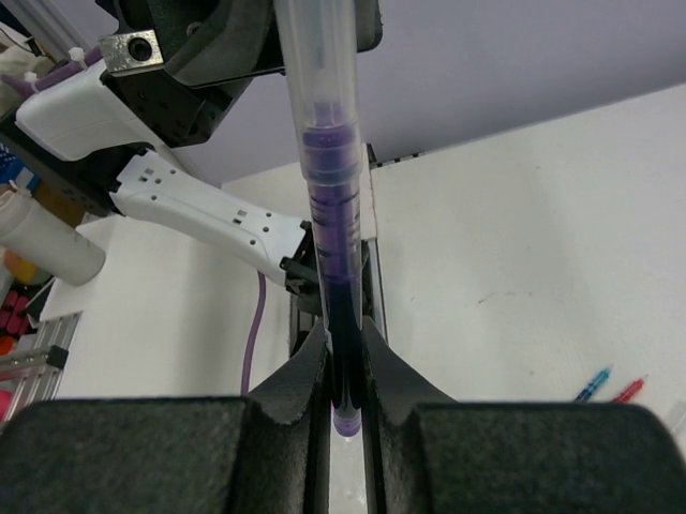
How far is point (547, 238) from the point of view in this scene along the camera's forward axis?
0.51m

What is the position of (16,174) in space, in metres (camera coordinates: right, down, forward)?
(-1.558, -0.417, 1.937)

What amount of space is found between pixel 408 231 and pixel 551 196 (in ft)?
0.61

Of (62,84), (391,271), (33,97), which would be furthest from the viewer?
(391,271)

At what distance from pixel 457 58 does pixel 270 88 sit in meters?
0.26

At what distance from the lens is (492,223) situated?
542 millimetres

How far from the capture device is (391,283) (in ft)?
1.78

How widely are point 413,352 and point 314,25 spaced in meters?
0.44

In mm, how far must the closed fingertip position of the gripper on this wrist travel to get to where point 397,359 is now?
48

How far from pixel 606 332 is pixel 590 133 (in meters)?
0.29

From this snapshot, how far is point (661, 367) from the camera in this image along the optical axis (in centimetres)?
39.8

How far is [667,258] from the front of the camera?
0.45m

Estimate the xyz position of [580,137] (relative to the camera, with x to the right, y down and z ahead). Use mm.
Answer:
(313, -172, 571)

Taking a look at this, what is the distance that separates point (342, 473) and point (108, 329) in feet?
1.45

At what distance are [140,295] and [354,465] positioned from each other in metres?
0.44

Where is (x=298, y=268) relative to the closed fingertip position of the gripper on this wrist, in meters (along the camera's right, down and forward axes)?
(-0.049, -0.013, 0.256)

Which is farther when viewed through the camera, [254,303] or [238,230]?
[254,303]

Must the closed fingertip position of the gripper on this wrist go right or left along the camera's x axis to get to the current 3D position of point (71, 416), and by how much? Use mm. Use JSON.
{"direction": "left", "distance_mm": 21}

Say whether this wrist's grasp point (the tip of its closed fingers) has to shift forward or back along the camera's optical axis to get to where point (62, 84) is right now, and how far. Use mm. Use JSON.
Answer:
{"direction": "forward", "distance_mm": 163}

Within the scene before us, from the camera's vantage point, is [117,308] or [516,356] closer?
[516,356]

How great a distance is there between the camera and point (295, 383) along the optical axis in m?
0.09

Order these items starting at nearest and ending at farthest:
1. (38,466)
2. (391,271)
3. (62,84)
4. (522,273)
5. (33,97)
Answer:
(38,466) < (62,84) < (33,97) < (522,273) < (391,271)

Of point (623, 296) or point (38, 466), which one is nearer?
point (38, 466)

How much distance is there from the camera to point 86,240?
72.0cm

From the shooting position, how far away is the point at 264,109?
2.044 feet

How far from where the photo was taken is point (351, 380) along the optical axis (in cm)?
12.1

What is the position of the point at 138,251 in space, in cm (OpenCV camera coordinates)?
(-36.8, -2.2, 72.5)
